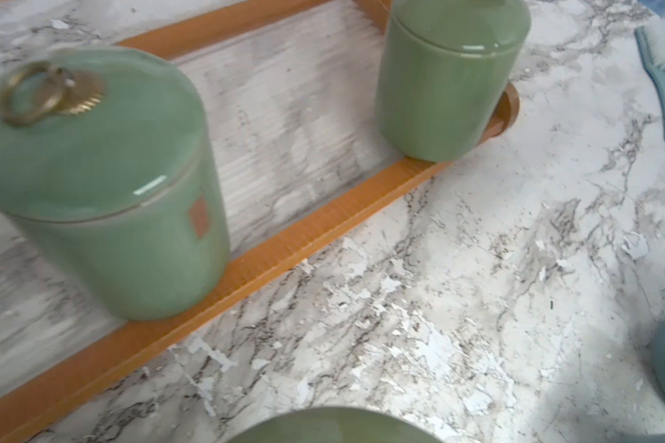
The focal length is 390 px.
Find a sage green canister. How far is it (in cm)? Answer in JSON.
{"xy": [86, 140], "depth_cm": 12.6}
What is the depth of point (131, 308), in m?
0.175
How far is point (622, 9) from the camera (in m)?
0.433
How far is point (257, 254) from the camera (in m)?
0.218
